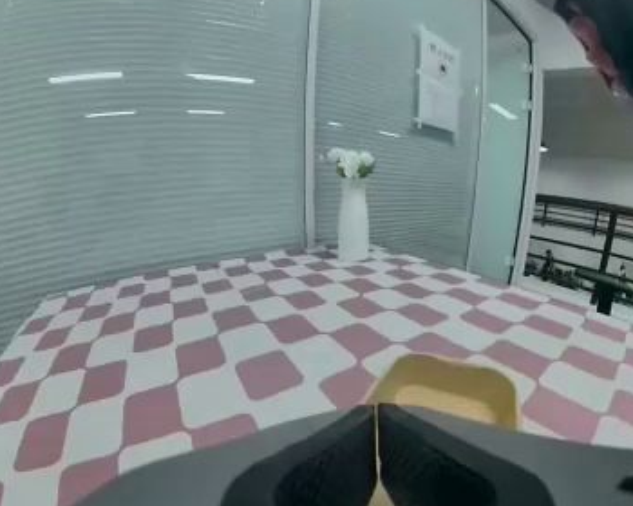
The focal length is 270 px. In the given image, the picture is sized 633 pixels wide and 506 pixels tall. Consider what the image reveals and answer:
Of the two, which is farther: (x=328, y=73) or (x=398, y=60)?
(x=398, y=60)

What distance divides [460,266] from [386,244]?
0.67 metres

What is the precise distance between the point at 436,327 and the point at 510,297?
222mm

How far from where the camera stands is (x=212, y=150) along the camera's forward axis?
0.75 m

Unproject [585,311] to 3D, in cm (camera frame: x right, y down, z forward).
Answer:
(51.0, 11.1, 36.1)

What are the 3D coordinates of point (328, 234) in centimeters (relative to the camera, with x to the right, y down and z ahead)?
(4.1, -6.9, 99.1)

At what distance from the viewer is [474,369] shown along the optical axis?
0.683ft

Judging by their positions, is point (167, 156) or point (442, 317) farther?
point (167, 156)

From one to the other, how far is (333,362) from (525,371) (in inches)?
9.77

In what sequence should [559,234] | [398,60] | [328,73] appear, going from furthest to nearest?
[559,234], [398,60], [328,73]

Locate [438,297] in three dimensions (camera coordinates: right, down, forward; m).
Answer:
(0.239, 0.088, 0.494)

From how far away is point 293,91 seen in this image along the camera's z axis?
816 mm

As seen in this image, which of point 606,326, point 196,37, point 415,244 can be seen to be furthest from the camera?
point 415,244

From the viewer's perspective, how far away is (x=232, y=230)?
831 millimetres

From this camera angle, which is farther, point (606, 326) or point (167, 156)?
point (167, 156)

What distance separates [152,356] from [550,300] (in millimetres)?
717

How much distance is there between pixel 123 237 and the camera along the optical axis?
0.69 metres

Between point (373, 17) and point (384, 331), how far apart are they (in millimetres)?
1150

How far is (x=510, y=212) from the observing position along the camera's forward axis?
1793 mm

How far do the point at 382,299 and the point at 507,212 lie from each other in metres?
1.86

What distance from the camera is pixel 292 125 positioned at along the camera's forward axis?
84.5 centimetres

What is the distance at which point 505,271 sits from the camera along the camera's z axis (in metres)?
1.92

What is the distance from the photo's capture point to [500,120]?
57.74 inches
